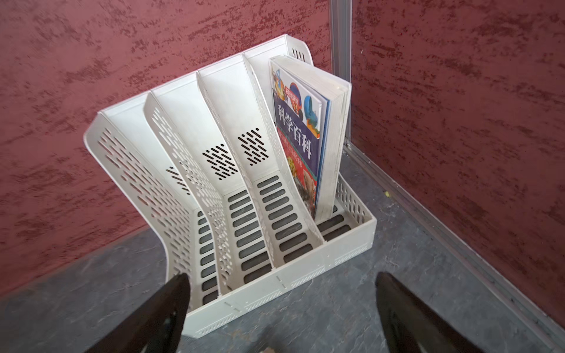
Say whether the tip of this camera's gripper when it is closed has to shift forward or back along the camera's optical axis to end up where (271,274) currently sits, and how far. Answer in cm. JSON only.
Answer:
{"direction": "forward", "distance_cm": 17.7}

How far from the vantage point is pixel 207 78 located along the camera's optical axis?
13.36 inches

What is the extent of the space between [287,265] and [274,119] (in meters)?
0.254

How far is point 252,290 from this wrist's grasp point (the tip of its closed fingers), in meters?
0.219

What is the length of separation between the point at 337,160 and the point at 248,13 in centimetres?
29.3

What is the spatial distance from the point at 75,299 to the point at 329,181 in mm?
574

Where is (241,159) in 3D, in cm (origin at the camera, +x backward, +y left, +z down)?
(-45.3, 8.4, -2.9)

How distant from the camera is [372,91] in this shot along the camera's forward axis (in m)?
0.419

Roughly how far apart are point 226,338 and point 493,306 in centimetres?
38.2

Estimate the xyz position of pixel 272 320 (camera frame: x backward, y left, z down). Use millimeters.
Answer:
(-313, 10, 217)

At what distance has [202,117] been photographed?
37.1cm

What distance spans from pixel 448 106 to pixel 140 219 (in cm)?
68.9

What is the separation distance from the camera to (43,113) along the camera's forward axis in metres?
0.327

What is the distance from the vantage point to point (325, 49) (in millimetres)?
436

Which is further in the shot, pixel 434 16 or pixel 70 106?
pixel 70 106

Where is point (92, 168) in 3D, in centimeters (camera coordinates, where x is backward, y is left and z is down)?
(-40.6, 38.1, -0.8)

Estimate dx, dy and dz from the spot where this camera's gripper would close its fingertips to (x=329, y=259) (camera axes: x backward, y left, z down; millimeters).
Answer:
(-218, -79, 78)

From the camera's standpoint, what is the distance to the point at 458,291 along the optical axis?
11.12 inches

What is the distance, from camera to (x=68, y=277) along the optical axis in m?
0.462

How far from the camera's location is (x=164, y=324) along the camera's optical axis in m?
0.080

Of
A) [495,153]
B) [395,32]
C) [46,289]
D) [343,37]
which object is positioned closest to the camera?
[495,153]

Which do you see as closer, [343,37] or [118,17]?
[118,17]

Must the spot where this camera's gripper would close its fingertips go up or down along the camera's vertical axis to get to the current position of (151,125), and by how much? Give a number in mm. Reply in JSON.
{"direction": "up", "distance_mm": 114}

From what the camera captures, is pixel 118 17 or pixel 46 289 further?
pixel 46 289

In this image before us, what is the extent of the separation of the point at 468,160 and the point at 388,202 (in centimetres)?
13.7

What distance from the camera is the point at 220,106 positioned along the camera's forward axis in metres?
0.370

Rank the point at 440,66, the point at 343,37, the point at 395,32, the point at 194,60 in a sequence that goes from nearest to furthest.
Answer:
1. the point at 440,66
2. the point at 395,32
3. the point at 194,60
4. the point at 343,37
